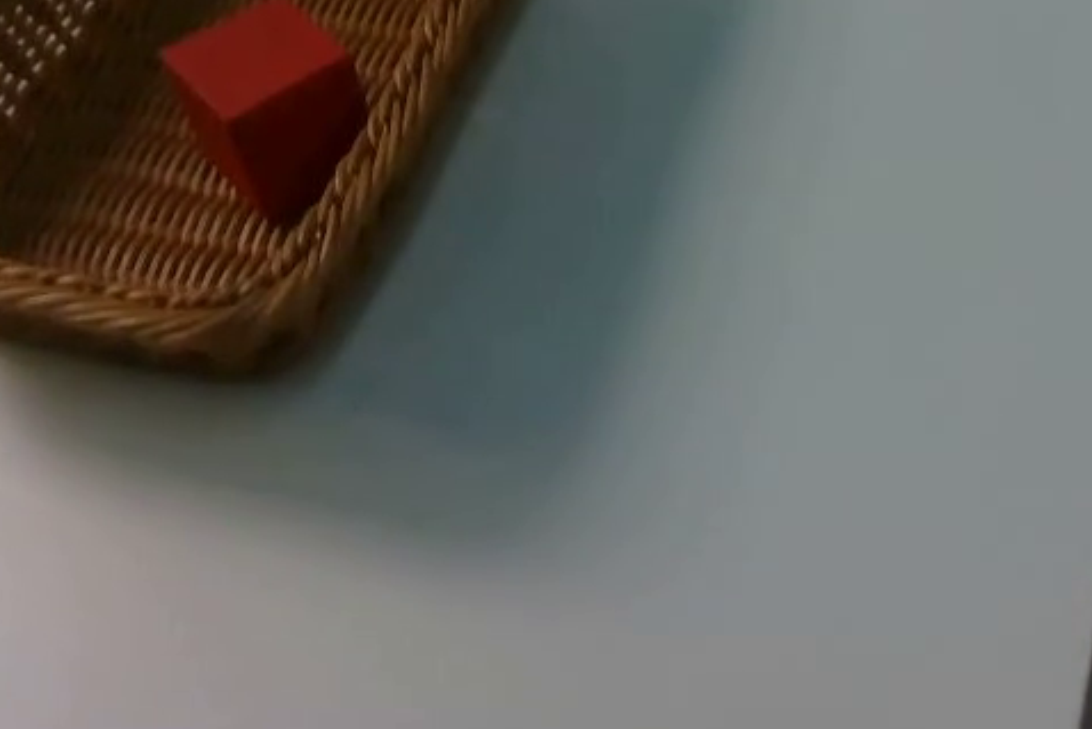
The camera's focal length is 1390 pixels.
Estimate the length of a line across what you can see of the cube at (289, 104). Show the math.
Real size ≈ 6.6 cm
Edge pixels: (201, 148), (355, 73)
Size in pixels = √((355 − 201)² + (148 − 73)²) = 171 px
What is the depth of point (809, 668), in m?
0.405
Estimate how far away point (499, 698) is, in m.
0.403
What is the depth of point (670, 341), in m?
0.482
